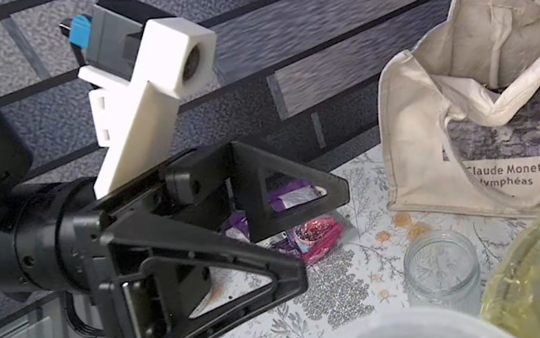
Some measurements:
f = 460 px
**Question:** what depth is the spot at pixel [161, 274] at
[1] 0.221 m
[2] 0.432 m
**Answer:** [1]

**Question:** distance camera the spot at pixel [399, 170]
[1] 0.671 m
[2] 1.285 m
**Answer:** [1]

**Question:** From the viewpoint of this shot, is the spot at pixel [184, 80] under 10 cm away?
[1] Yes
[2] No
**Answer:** [2]

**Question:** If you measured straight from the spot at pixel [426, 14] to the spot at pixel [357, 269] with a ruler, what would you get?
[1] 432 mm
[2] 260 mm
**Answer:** [1]

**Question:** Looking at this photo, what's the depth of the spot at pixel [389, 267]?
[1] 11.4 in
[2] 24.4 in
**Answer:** [2]

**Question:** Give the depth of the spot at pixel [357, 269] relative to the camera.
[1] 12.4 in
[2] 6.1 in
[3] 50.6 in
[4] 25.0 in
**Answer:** [4]

